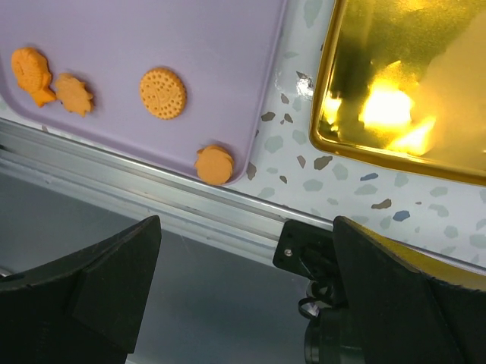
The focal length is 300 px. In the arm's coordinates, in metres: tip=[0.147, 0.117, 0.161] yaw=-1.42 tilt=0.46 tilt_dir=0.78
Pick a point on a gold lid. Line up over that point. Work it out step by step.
Gold lid: at (425, 91)
Spot straight below the gripper: (294, 128)
Offset right in the image ~ 0.101 m
Offset up in the image ~ 0.040 m
Image right, in the arm's axes = (cos(yaw), sin(yaw)) = (cos(-1.42), sin(-1.42)) = (0.150, -0.989)
Image up, in the arm's axes = (-sin(yaw), cos(yaw)) = (0.989, 0.150)
Move = offset right * image right + offset up * image up = 0.101 * (0.150, -0.989) + 0.040 * (0.989, 0.150) = (0.055, -0.094) m
New position = tip + move = (0.147, 0.117) + (0.055, -0.094) = (0.202, 0.023) m
Length of the move = sqrt(0.055**2 + (-0.094)**2) = 0.109 m
Lined up before moving (within 0.02 m)? 0.109 >= 0.02, so no
